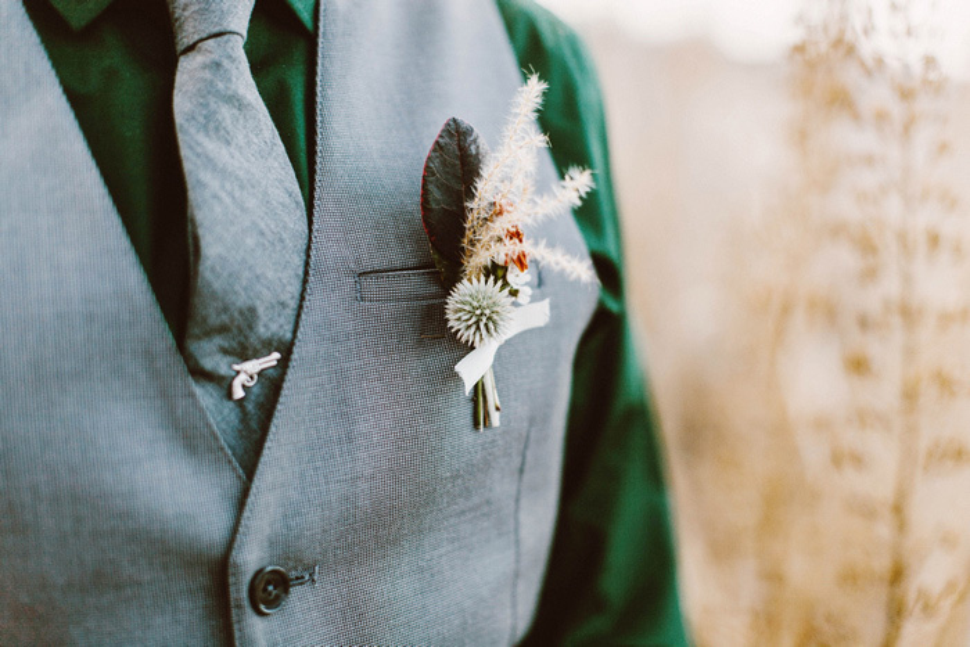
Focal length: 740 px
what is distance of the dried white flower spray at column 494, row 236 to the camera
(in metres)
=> Estimated at 0.280 metres.
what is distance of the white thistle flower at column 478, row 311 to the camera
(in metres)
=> Estimated at 0.284 metres.
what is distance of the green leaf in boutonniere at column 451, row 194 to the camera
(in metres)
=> Estimated at 0.288 metres.
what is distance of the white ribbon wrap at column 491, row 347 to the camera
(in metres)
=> Estimated at 0.289 metres.
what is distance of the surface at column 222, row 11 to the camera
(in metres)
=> Estimated at 0.273 metres.
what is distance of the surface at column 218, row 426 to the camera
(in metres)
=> Estimated at 0.269 metres.
